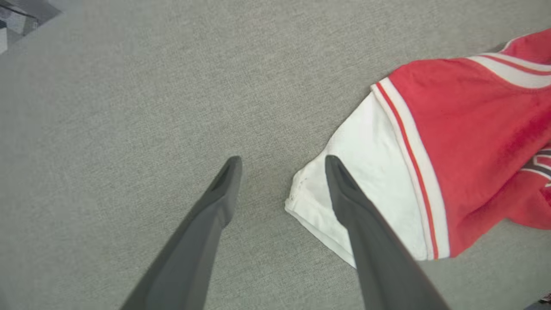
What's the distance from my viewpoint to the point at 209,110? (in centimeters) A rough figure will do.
19

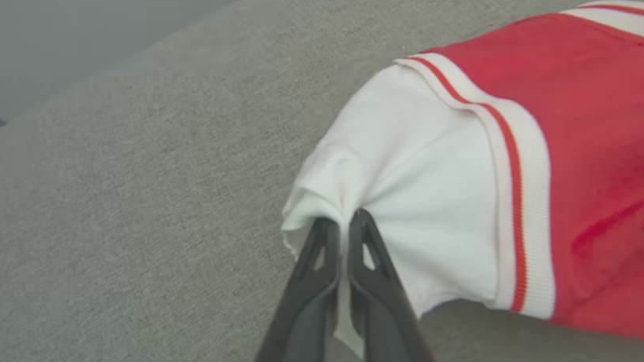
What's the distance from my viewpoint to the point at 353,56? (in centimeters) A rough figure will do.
24

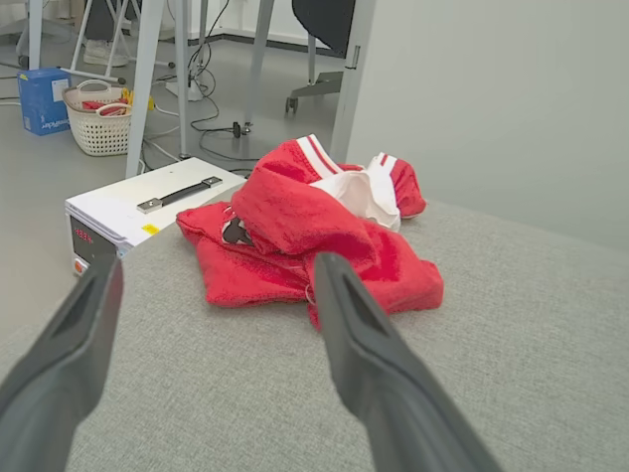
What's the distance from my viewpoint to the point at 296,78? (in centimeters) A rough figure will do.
259

